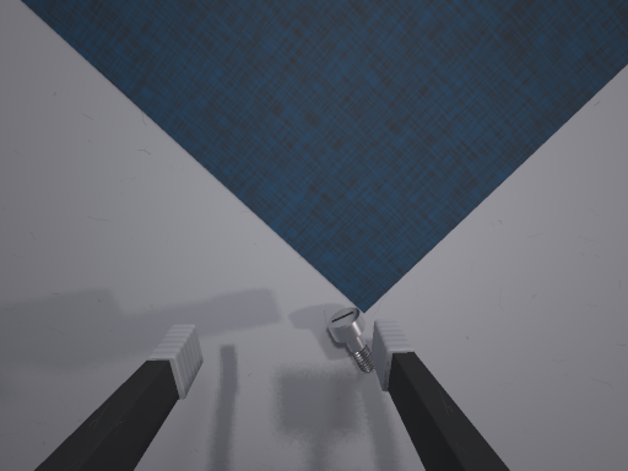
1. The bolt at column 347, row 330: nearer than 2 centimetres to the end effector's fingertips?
No.
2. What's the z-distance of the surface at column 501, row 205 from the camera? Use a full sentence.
The surface at column 501, row 205 has a depth from the camera of 14.7 centimetres.
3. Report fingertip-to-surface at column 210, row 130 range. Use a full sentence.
The straight-line distance between the gripper tips and the surface at column 210, row 130 is 13.2 centimetres.
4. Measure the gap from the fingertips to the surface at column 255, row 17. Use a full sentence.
Right now, the surface at column 255, row 17 is 18.0 centimetres from the gripper tips.
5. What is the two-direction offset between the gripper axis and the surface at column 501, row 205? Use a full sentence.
Aiming the tool tip at the surface at column 501, row 205 without moving forward requires 13.2 centimetres right and 5.5 centimetres up.
